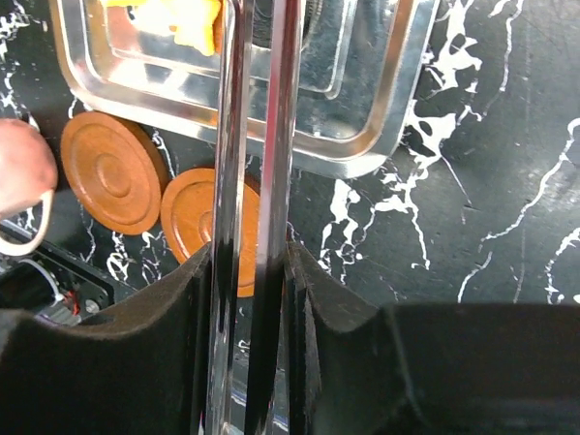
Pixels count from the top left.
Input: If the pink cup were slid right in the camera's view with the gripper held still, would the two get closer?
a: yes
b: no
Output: a
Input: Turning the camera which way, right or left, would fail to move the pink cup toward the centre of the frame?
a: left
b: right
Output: b
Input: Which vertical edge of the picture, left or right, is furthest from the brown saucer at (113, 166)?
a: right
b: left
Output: a
